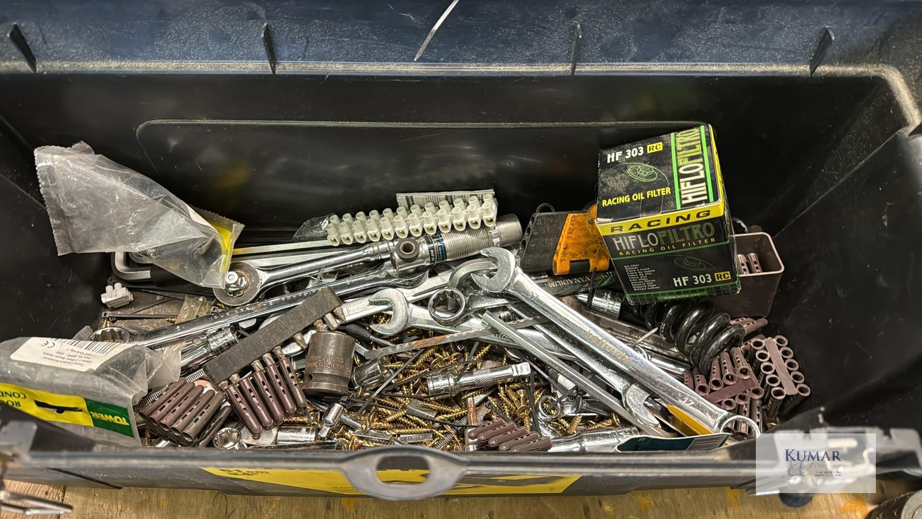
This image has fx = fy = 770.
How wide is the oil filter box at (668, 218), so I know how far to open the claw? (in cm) 7.0 centimetres
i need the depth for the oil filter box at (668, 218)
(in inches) 16.1 inches
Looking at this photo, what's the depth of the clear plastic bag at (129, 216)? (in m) 0.453 metres
